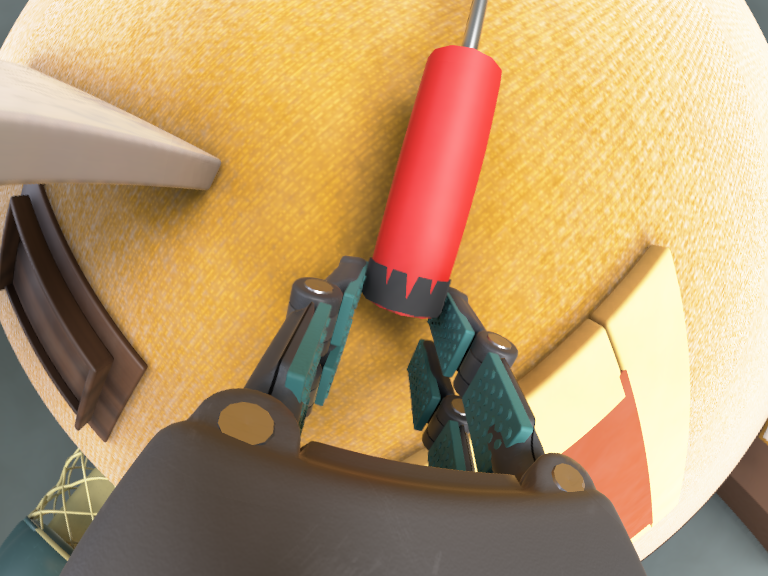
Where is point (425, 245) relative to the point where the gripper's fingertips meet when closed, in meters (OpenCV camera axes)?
(0.012, -0.037, -0.024)

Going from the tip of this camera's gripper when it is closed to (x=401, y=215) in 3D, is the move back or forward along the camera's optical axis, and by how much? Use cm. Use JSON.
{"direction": "back", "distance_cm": 2.3}

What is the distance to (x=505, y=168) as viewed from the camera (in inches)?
5.72

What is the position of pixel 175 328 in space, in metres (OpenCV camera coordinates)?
(-0.142, 0.028, 0.163)

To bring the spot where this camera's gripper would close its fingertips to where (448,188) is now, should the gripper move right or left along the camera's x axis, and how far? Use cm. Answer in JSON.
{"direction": "right", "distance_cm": 2.1}

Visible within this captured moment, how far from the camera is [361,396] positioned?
0.582 ft

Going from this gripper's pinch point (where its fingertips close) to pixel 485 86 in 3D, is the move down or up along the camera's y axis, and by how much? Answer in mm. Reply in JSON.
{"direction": "up", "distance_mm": 99}

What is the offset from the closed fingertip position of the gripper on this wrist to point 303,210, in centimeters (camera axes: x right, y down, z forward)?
(-4.5, -6.3, 2.1)

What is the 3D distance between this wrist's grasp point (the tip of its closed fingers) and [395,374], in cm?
5.6

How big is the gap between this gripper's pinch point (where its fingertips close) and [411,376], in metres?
0.027

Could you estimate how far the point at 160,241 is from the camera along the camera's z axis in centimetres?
14.9

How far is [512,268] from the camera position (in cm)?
16.0

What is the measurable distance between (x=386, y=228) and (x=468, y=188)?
0.114 ft

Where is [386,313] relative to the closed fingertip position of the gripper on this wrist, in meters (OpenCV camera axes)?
(-0.001, -0.007, 0.037)

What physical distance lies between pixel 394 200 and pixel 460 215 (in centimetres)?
2.5

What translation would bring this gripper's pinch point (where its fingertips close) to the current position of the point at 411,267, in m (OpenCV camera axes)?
(0.008, -0.029, -0.022)

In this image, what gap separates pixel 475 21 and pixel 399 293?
0.437ft

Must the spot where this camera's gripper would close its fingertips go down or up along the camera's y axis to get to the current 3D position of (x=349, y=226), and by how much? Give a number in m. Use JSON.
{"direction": "up", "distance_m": 0.054}

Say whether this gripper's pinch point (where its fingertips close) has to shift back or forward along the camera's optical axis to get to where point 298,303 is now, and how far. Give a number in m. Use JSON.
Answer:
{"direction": "back", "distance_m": 0.046}

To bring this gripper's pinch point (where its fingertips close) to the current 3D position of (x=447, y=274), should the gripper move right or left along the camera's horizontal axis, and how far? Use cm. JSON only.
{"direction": "right", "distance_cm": 2.2}
